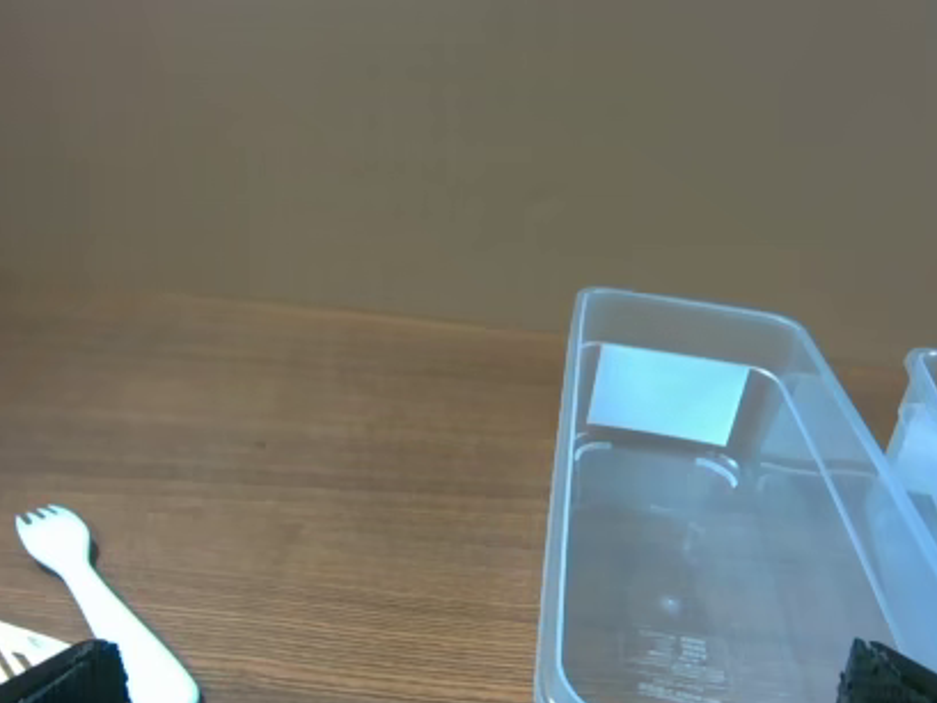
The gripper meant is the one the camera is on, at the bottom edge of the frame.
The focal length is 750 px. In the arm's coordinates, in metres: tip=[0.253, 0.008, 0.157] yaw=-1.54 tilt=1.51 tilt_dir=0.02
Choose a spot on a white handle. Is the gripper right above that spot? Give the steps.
White handle: at (161, 685)
Going straight down, the gripper lands: below the image
Offset right in the image ≈ -0.105 m
Offset up in the image ≈ 0.127 m
Image right, in the arm's axes = (cos(yaw), sin(yaw)) = (cos(-1.54), sin(-1.54)) = (0.031, -1.000)
Image up, in the arm's axes = (-sin(yaw), cos(yaw)) = (1.000, 0.031)
Move = offset right × image right + offset up × image up = -0.105 × (0.031, -1.000) + 0.127 × (1.000, 0.031) = (0.124, 0.109) m
Goal = tip + move = (0.253, 0.008) + (0.124, 0.109) = (0.377, 0.117) m
Distance to move = √(0.124² + 0.109²) = 0.165 m
Lined up (within 0.02 m)? 0.165 ≥ 0.02, so no
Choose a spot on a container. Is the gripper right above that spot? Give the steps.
Container: at (743, 553)
Going straight down, the gripper lands: below the image
Offset right in the image ≈ 0.157 m
Offset up in the image ≈ 0.241 m
Image right, in the arm's axes = (cos(yaw), sin(yaw)) = (cos(-1.54), sin(-1.54)) = (0.031, -1.000)
Image up, in the arm's axes = (-sin(yaw), cos(yaw)) = (1.000, 0.031)
Move = offset right × image right + offset up × image up = 0.157 × (0.031, -1.000) + 0.241 × (1.000, 0.031) = (0.246, -0.150) m
Goal = tip + move = (0.253, 0.008) + (0.246, -0.150) = (0.499, -0.142) m
Distance to move = √(0.246² + (-0.150)²) = 0.288 m
Lined up (within 0.02 m)? 0.288 ≥ 0.02, so no
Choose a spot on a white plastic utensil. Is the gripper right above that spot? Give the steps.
White plastic utensil: at (56, 536)
Going straight down, the gripper lands: below the image
Offset right in the image ≈ -0.184 m
Offset up in the image ≈ 0.206 m
Image right, in the arm's axes = (cos(yaw), sin(yaw)) = (cos(-1.54), sin(-1.54)) = (0.031, -1.000)
Image up, in the arm's axes = (-sin(yaw), cos(yaw)) = (1.000, 0.031)
Move = offset right × image right + offset up × image up = -0.184 × (0.031, -1.000) + 0.206 × (1.000, 0.031) = (0.200, 0.190) m
Goal = tip + move = (0.253, 0.008) + (0.200, 0.190) = (0.453, 0.198) m
Distance to move = √(0.200² + 0.190²) = 0.276 m
Lined up (within 0.02 m)? 0.276 ≥ 0.02, so no
